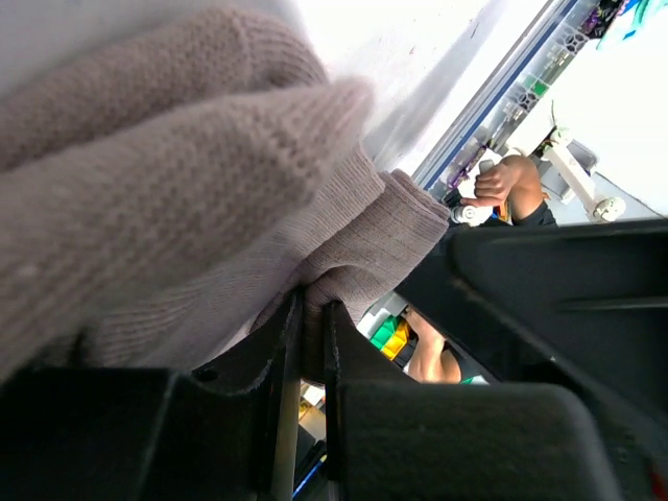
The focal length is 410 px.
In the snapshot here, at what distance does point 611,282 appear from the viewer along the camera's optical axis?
120 millimetres

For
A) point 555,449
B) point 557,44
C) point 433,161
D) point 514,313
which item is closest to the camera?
point 555,449

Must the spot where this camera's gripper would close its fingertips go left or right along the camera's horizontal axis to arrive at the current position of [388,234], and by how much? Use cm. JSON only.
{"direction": "right", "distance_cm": 2.4}

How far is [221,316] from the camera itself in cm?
11.5

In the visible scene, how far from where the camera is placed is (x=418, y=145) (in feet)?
0.685

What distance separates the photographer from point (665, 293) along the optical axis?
0.121 m

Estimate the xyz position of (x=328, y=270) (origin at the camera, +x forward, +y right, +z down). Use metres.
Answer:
(0.140, -0.001, 0.006)

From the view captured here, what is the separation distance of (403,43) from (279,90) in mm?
47

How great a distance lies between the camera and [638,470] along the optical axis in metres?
0.151

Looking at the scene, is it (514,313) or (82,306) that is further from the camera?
(514,313)

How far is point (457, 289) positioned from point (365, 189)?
0.081 meters

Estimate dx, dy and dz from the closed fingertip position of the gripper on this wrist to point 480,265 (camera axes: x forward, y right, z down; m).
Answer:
(-0.034, 0.048, -0.014)

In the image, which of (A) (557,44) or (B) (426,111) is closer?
(B) (426,111)

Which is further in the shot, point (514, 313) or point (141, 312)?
point (514, 313)

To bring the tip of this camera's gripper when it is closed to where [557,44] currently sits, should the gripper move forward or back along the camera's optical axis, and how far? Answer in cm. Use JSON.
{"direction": "forward", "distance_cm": 52.7}

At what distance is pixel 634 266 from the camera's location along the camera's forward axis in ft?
0.399

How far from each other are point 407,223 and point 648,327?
77 mm

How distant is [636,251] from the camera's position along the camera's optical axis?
4.82 inches

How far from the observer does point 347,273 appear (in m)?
0.139

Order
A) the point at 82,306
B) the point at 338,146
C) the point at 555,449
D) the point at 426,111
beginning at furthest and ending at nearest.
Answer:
1. the point at 426,111
2. the point at 338,146
3. the point at 82,306
4. the point at 555,449

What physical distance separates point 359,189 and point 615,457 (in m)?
0.150

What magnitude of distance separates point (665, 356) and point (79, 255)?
0.149 metres

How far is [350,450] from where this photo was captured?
31mm

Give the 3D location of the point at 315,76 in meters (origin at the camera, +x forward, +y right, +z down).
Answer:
(0.072, -0.003, -0.031)

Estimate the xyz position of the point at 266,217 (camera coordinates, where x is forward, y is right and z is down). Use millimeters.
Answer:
(65, -10, -6)

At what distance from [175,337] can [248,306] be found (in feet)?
0.107

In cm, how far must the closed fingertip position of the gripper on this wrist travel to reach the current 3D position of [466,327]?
6.9
